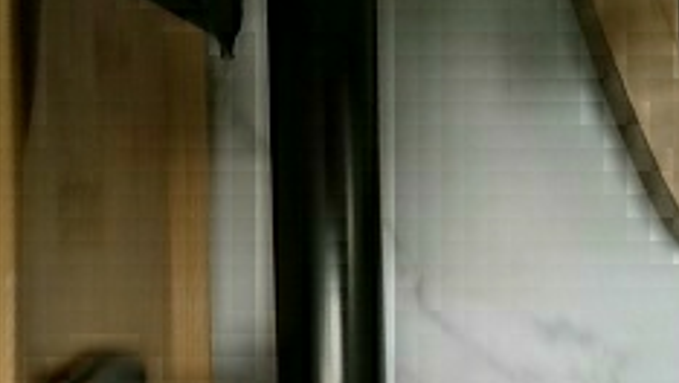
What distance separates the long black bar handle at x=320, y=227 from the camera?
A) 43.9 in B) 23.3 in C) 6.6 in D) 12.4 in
C
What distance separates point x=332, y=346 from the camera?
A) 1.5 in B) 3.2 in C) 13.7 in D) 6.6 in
D
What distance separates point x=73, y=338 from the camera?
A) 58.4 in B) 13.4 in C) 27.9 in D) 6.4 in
D
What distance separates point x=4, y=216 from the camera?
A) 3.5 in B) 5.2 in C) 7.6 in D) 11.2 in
B
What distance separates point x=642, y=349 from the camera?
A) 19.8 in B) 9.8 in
B
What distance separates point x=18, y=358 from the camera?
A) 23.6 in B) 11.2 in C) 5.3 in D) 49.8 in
C
